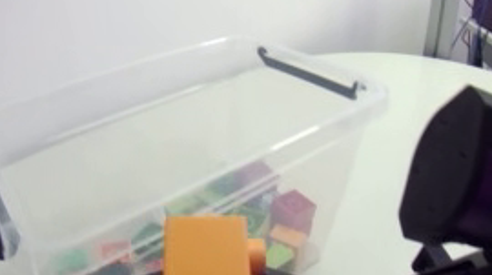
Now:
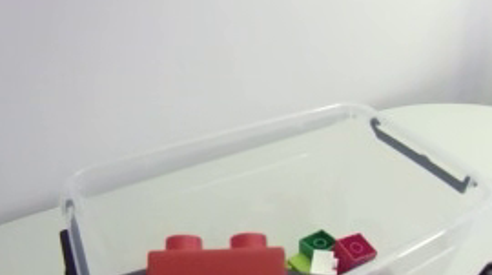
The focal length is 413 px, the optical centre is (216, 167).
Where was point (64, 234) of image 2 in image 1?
out of view
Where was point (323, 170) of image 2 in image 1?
[217, 101]
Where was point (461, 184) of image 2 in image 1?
[350, 90]
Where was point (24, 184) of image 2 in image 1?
out of view
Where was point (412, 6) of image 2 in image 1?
out of view
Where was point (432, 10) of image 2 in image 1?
out of view
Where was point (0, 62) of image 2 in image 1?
out of view
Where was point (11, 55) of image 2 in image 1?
out of view
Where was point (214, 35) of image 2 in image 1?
out of view
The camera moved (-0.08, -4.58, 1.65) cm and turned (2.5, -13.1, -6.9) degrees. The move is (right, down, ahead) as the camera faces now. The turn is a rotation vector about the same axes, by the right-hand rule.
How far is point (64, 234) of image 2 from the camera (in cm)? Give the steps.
Same point in image 1: out of view, so can't triangulate
Depth ~ 26.3 cm
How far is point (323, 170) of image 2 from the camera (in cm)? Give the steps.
Same point in image 1: (217, 101)
Lens distortion: small
With the camera's turn undone = (217, 101) rotated by (-2.5, 13.1, 6.9) degrees = (320, 124)
Disparity in y = 124 - 170 = -46 px
Pixels from centre = 124 - 167 = -43 px
Depth = (focal length * move down - pixels from centre * move ahead) / disparity = (413 * (-4.58) - (-43) * 1.65) / (-46) = (-1891.54 - (-70.95)) / (-46) = -1820.59 / (-46) = 39.6 cm
